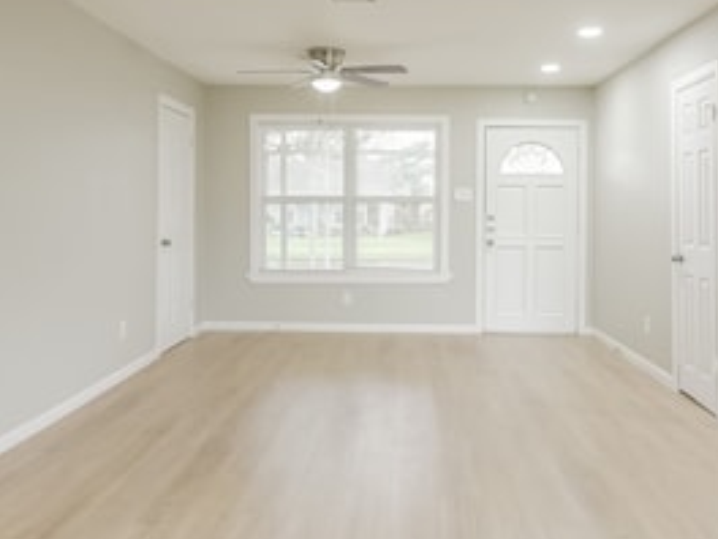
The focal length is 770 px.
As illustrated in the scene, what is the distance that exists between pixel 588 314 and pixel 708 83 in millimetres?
3481

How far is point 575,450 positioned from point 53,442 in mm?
2712

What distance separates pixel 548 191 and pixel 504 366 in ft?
7.31

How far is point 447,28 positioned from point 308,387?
2.63 meters

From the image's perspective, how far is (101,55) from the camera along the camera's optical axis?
506cm

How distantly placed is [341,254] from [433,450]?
4.05 meters

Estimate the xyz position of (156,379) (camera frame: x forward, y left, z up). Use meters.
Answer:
(5.68, 1.44, -0.76)

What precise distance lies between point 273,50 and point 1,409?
10.6 ft

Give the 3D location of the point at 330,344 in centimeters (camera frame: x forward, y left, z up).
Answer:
(712, 25, -65)

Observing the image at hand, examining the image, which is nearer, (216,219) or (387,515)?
(387,515)

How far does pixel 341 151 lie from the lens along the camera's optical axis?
7764 mm

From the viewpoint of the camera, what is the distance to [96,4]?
4565 mm

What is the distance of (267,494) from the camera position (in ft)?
11.2

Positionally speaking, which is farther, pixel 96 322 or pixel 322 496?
pixel 96 322

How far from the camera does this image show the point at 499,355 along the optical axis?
6.62 m

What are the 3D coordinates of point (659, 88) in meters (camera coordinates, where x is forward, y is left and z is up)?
(5.49, -2.21, 1.34)

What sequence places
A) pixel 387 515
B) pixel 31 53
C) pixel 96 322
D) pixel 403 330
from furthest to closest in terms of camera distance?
pixel 403 330, pixel 96 322, pixel 31 53, pixel 387 515

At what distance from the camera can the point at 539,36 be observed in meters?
5.24

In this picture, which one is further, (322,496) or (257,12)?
(257,12)

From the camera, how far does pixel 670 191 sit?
5291 millimetres

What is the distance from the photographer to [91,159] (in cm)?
499

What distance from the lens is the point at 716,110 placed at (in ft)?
14.3

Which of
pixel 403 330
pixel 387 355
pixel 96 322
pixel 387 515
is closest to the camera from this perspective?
pixel 387 515
